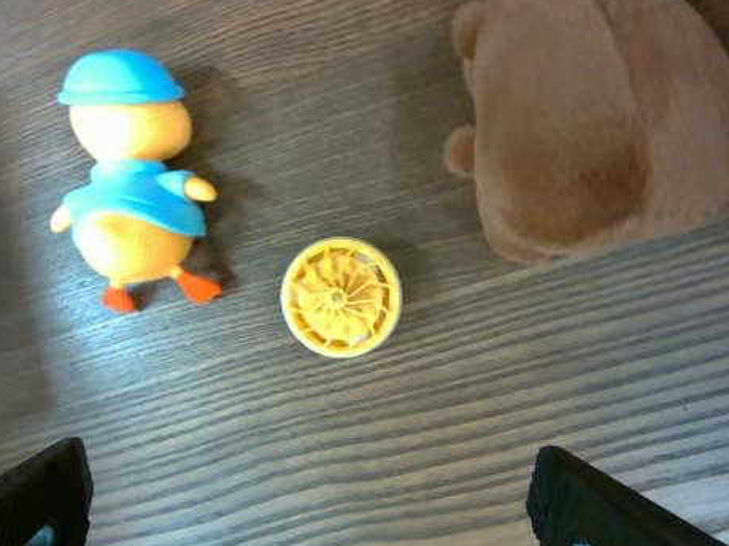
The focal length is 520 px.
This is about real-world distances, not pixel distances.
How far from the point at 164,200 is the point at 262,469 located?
133 mm

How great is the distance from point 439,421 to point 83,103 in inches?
8.14

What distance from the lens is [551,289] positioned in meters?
0.232

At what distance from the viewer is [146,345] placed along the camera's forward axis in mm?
248

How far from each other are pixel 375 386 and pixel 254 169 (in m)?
0.118

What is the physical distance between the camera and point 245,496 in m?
0.243

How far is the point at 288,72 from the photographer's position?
0.244 metres

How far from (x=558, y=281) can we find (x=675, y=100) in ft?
0.310

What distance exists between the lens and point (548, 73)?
16.3 cm

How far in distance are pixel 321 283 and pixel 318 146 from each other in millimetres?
69

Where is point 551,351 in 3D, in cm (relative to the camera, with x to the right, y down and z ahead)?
(8.1, 3.4, 23.2)

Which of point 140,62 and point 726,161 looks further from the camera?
point 140,62

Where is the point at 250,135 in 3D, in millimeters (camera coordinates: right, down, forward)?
(-56, -66, 245)

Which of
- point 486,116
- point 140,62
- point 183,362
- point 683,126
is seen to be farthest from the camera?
point 183,362

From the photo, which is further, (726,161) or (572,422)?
(572,422)

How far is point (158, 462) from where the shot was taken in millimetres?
247

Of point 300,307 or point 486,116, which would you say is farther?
point 300,307

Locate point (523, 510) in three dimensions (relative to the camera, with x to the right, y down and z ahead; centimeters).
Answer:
(6.9, 10.5, 23.2)

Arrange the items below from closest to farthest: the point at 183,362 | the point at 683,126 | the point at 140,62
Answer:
the point at 683,126, the point at 140,62, the point at 183,362

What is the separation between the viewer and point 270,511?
0.242 metres

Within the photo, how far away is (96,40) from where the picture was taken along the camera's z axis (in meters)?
0.254

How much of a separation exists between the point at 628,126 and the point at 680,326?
112mm

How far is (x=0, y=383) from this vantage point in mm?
256
